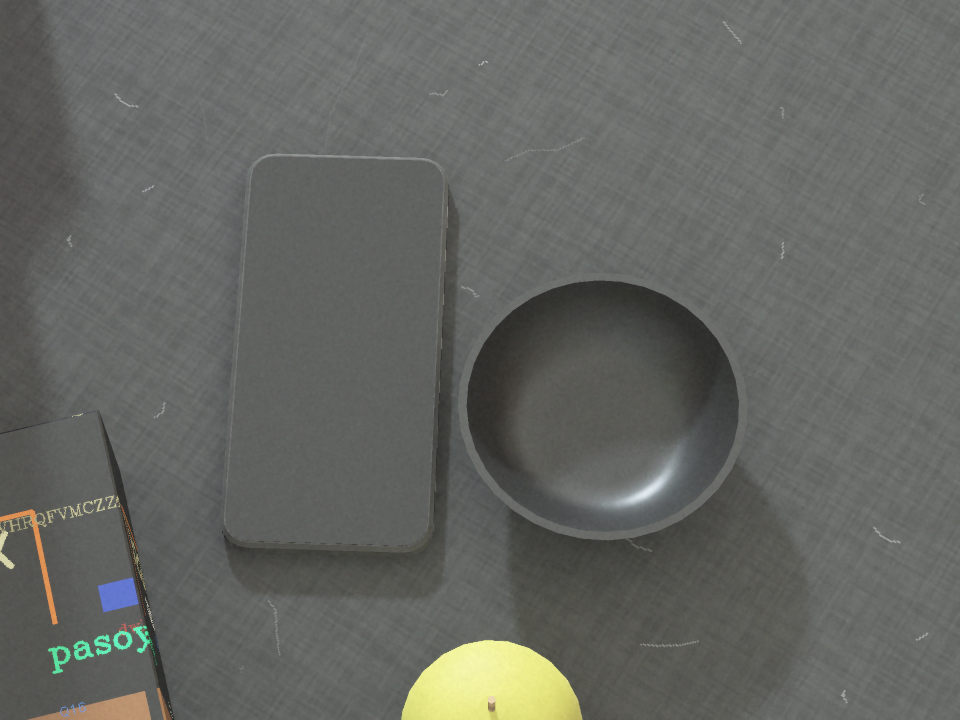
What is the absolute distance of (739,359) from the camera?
40.16 inches

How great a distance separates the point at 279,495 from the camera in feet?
3.252

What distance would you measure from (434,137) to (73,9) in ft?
0.495

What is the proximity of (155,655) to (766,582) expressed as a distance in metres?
0.217

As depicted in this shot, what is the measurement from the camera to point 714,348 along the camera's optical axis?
99.3cm

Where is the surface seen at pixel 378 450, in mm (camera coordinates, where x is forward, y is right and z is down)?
(998, -36, 32)

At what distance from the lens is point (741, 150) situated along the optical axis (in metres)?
1.054

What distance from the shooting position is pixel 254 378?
1.009m

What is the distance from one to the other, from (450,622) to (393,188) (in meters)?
0.168

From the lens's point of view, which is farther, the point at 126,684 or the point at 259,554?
the point at 259,554

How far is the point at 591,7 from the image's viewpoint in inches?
42.49

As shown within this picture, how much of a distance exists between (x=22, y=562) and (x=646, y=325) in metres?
0.240

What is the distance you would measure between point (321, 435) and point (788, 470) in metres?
0.168

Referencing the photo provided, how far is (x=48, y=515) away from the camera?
93.4 centimetres

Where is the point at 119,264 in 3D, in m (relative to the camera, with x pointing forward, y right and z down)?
(1.037, -0.134, -0.035)

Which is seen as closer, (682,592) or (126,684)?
(126,684)

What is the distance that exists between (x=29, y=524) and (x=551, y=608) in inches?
7.30

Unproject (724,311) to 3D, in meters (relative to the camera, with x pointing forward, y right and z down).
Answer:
(1.028, 0.090, -0.018)

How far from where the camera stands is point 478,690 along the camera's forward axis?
913 mm

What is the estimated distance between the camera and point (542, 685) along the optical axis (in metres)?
0.918
